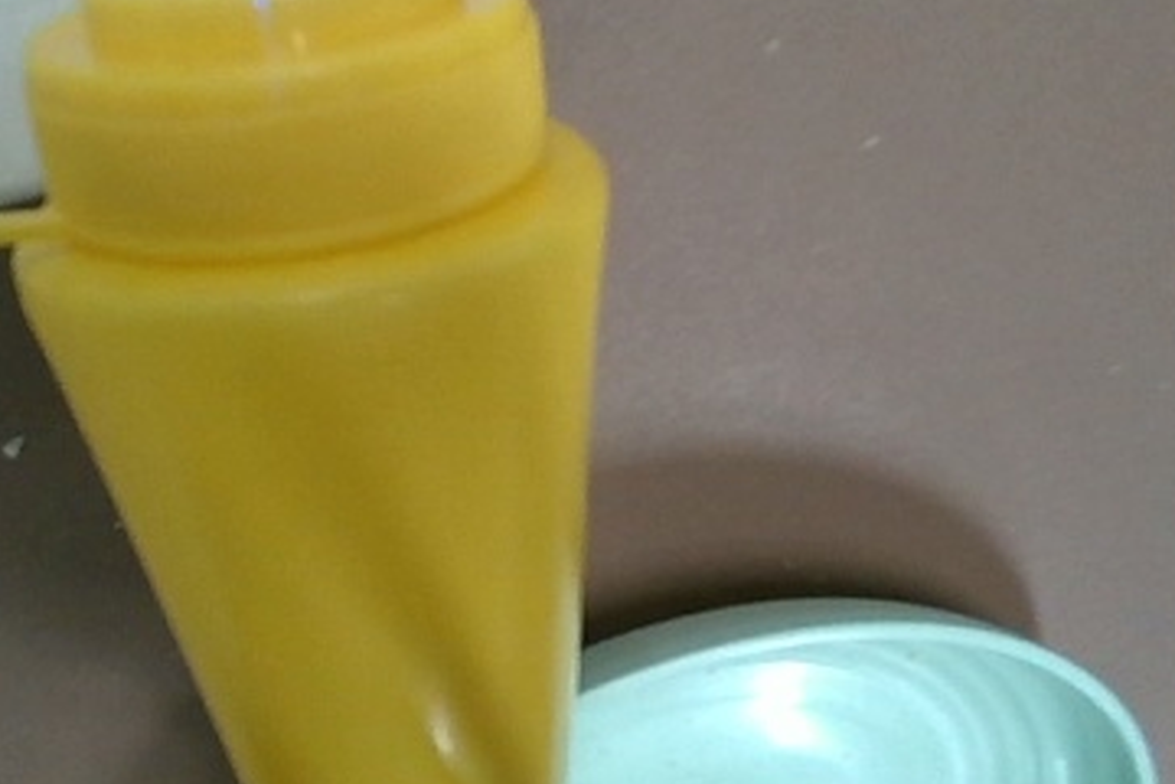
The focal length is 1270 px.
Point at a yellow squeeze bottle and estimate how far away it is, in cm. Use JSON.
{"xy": [308, 285], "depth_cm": 10.1}
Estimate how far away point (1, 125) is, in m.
0.14
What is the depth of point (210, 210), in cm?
10.2
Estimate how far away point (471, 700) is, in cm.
11.7
